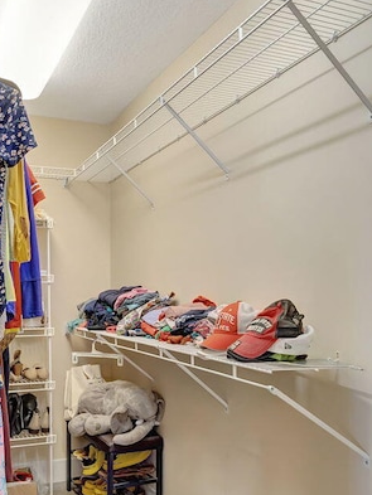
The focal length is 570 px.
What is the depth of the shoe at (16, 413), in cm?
377.0
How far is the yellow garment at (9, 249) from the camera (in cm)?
183.5
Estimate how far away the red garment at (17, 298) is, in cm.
203.1
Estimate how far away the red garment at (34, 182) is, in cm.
204.1
